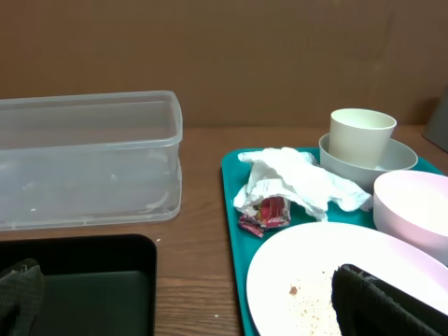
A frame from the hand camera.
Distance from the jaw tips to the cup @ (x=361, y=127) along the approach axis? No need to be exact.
around 290 millimeters
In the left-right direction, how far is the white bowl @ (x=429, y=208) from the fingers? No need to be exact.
right: 275 millimeters
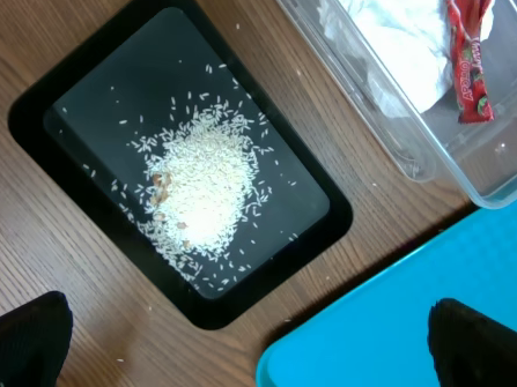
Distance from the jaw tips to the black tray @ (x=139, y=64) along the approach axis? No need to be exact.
around 282 millimeters
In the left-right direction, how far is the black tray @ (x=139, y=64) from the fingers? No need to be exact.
left: 104 millimeters
